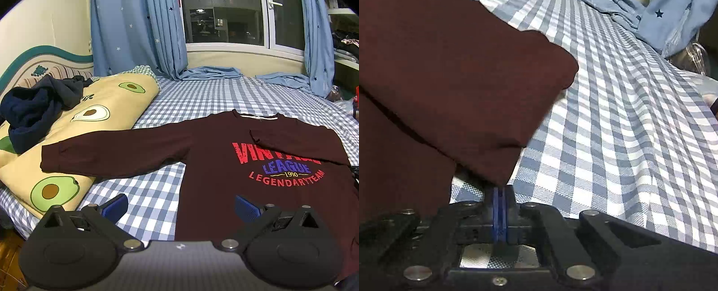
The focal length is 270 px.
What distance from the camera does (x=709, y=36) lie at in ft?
3.377

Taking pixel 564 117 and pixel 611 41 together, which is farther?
pixel 611 41

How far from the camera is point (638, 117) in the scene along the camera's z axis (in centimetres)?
34.0

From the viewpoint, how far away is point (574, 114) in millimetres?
287

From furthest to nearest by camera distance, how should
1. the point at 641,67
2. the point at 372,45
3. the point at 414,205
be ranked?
the point at 641,67 → the point at 372,45 → the point at 414,205

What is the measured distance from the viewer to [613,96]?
1.232 feet

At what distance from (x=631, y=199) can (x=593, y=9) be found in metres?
0.882

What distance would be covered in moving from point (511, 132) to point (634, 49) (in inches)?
22.84

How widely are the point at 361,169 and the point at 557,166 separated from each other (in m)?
0.140

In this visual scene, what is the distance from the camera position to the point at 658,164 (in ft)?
0.990

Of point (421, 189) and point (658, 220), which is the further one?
point (658, 220)

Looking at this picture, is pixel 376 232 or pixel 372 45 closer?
pixel 376 232

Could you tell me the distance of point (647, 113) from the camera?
336 mm

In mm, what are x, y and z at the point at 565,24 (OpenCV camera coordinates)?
(62, -253, 547)

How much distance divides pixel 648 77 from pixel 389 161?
1.441 feet

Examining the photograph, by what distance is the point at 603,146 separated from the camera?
0.272 m

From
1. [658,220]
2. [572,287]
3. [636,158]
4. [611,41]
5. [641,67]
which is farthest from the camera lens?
[611,41]

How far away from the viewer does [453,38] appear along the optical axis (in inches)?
10.33

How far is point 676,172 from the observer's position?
314 millimetres

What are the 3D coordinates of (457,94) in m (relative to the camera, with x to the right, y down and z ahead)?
(-0.056, -0.035, 0.186)

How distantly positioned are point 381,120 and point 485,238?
0.348ft

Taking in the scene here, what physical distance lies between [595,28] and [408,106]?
63.2cm

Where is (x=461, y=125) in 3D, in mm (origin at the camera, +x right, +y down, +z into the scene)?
(-46, -12, 162)
